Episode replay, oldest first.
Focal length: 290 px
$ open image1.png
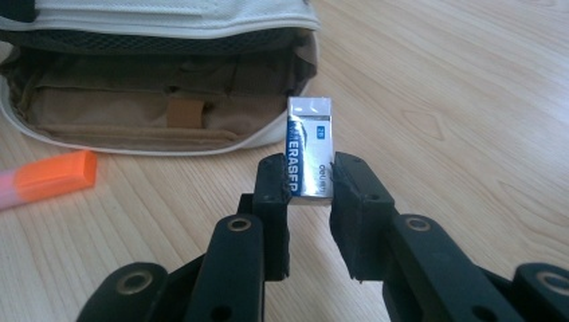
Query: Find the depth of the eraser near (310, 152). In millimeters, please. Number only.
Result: 95
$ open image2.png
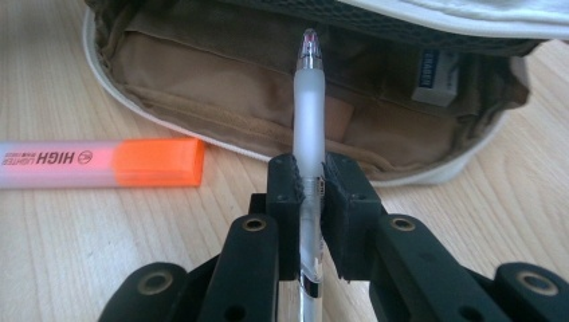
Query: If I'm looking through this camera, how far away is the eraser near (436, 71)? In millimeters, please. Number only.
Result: 145
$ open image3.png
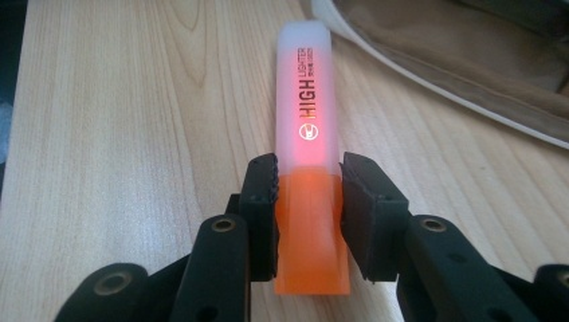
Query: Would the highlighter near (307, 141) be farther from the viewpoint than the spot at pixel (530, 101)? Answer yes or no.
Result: No.
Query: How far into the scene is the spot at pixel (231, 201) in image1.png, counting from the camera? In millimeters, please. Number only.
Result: 172
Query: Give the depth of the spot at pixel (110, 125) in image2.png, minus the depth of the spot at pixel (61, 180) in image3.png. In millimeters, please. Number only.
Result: 33
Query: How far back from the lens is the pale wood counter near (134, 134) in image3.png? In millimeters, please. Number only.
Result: 138
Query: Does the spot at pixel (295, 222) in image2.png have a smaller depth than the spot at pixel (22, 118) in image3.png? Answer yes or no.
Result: Yes.
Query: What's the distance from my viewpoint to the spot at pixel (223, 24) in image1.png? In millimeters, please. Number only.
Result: 140
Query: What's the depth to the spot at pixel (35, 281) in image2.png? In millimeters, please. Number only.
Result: 135
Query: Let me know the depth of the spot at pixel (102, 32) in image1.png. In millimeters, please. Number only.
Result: 160
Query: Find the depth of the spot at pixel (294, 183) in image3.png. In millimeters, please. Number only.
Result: 88
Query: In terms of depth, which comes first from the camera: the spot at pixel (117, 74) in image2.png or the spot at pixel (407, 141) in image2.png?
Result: spot at pixel (407, 141) in image2.png
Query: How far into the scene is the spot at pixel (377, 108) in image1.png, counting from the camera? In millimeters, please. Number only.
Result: 196
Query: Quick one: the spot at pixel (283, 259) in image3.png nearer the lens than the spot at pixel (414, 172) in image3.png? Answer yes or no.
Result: Yes.
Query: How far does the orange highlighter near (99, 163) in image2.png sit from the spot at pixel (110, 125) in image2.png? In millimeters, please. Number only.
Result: 37
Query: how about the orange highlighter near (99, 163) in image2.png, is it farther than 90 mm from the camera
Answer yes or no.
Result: Yes.
